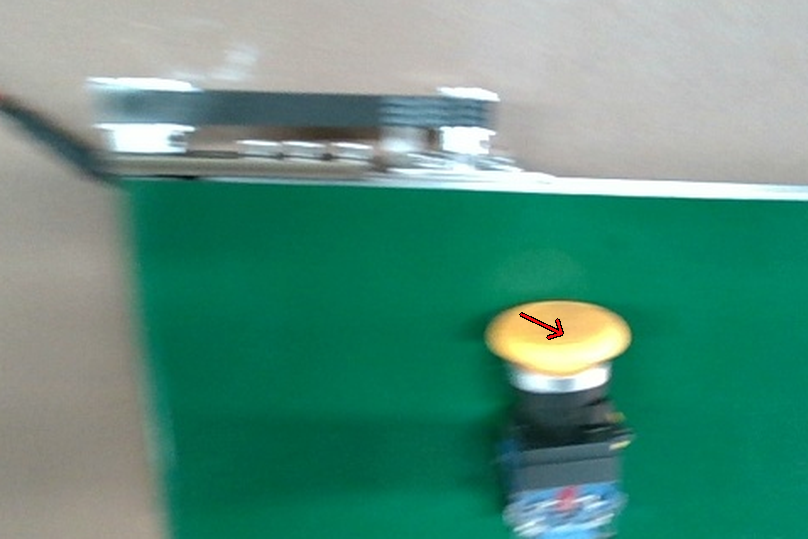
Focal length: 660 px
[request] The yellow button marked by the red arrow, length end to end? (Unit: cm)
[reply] 4.8 cm
